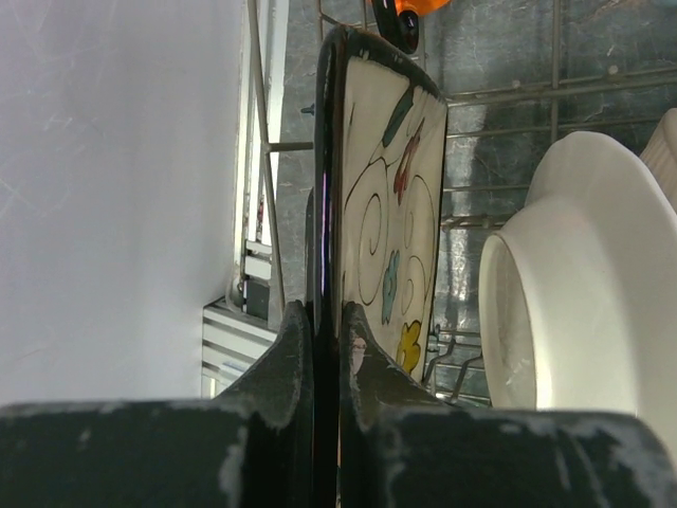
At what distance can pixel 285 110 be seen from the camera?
430 millimetres

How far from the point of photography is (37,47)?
0.985ft

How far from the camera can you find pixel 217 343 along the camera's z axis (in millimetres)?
538

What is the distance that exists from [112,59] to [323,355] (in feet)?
1.150

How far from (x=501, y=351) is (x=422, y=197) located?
0.382 ft

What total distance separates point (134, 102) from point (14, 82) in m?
0.096

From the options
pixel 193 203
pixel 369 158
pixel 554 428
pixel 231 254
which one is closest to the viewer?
pixel 554 428

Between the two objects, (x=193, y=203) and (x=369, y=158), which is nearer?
(x=369, y=158)

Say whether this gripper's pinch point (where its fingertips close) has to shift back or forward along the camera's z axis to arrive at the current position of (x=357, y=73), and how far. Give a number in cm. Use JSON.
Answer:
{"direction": "back", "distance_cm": 2.5}

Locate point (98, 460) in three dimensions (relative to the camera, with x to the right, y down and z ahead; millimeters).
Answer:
(-17, 14, 31)

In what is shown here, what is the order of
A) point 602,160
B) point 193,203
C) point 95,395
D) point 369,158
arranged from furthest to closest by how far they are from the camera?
point 193,203 → point 95,395 → point 602,160 → point 369,158

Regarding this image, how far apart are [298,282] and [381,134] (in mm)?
328

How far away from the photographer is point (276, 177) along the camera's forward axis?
453 mm

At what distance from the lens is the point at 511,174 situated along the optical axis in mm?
357

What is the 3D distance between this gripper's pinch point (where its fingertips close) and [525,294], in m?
0.095

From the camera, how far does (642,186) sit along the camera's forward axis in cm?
16.9

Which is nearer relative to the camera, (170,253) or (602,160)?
(602,160)

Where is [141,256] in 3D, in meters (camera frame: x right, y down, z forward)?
(-0.185, 0.002, 0.427)

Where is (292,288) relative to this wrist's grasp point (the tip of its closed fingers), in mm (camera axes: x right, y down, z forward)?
(-45, 16, 324)

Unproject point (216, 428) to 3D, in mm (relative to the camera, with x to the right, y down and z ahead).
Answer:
(-9, 13, 33)

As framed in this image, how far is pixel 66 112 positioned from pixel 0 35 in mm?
60

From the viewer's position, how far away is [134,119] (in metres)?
0.384

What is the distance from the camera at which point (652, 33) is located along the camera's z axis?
30.0 centimetres

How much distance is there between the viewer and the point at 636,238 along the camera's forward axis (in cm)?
16.8

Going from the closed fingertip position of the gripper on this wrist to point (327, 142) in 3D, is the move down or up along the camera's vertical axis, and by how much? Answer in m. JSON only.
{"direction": "up", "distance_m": 0.046}

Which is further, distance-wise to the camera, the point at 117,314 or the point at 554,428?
the point at 117,314

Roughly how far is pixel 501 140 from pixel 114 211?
0.323m
